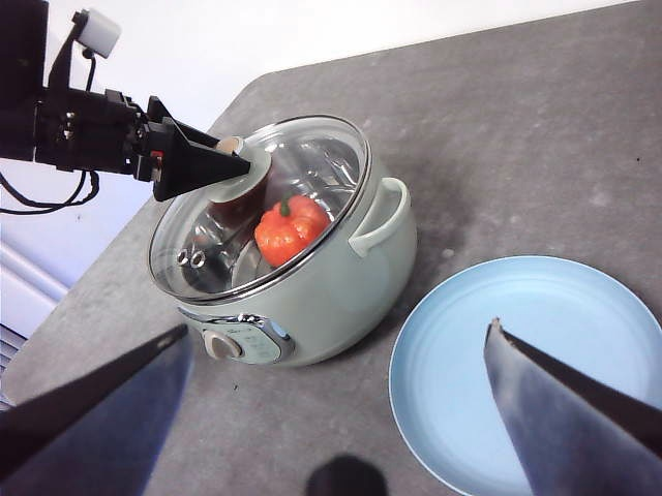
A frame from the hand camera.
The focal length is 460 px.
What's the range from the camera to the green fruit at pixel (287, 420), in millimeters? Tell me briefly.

There isn't a green fruit in this view.

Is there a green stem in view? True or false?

true

